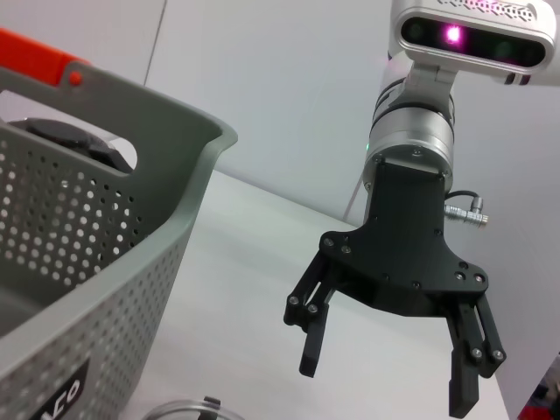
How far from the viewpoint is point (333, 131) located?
2.568 ft

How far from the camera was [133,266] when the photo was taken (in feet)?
0.691

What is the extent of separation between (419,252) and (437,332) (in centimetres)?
33.8

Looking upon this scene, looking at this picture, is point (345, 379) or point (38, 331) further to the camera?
point (345, 379)

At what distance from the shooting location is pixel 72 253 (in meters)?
0.382

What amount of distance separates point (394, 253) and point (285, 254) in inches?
14.09

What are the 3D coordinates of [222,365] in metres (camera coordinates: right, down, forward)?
(-0.041, 0.119, 0.420)

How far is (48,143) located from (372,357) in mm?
337

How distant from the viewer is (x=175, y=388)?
379mm

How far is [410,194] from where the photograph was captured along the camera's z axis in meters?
0.330

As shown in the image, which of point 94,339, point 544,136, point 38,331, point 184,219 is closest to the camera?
point 38,331

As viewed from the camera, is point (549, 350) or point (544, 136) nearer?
point (544, 136)

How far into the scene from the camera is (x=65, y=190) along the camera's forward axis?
0.372m

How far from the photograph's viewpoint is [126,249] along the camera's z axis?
0.369 meters

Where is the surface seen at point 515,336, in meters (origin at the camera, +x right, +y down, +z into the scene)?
(0.364, 0.186, 0.813)

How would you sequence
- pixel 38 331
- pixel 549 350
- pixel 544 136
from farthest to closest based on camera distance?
pixel 549 350 > pixel 544 136 > pixel 38 331

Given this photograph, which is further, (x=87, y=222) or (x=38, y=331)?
(x=87, y=222)

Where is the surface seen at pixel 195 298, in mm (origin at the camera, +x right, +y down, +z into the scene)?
(-73, 79, 492)

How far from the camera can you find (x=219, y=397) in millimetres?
387

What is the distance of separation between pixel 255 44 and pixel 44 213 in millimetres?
479

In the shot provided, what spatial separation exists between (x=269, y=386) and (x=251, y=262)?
19.6 centimetres

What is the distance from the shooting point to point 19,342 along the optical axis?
15.3 cm

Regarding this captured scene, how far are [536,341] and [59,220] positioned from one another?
0.717 metres
